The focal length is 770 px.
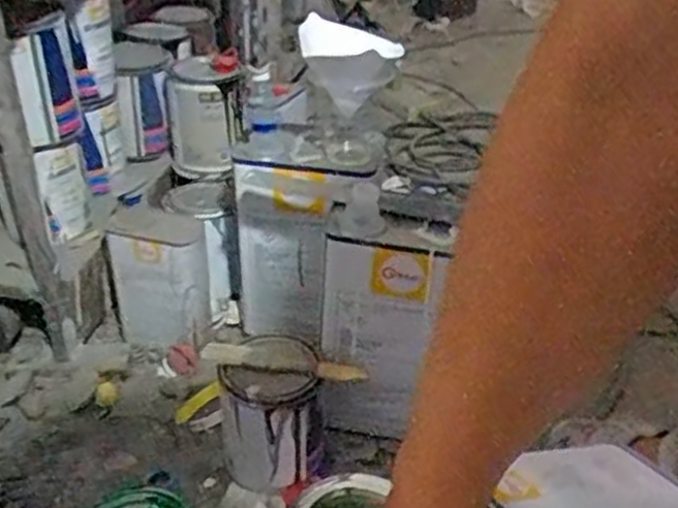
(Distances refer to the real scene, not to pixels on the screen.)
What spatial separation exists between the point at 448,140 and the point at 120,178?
711mm

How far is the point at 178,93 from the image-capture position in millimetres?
1044

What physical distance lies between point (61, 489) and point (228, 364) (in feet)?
0.746

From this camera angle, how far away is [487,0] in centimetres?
233.2

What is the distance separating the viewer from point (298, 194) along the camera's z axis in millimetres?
844

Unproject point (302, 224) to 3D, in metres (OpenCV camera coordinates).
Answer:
(-0.042, -0.033, 0.878)

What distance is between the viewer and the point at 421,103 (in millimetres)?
1686

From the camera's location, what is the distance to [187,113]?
1.039 m

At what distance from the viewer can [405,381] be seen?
815mm

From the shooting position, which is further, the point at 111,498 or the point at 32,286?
the point at 32,286

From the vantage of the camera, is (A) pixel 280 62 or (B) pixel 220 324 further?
(A) pixel 280 62

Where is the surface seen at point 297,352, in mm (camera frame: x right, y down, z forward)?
(-42, 100, 770)

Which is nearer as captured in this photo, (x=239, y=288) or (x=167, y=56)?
(x=239, y=288)

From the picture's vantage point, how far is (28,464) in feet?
2.681

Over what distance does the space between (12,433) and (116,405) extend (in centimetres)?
11.6

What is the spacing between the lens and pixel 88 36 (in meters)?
0.958

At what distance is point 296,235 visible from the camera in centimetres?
88.6

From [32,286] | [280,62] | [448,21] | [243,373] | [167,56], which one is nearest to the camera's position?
[243,373]

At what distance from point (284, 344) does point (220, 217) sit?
0.851ft

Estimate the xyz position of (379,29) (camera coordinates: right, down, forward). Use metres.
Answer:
(0.108, -0.594, 2.072)

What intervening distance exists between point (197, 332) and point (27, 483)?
26.8 cm

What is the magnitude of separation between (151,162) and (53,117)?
23.7cm

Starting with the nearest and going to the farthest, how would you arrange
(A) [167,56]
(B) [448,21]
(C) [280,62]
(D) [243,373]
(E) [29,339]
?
(D) [243,373]
(E) [29,339]
(A) [167,56]
(C) [280,62]
(B) [448,21]
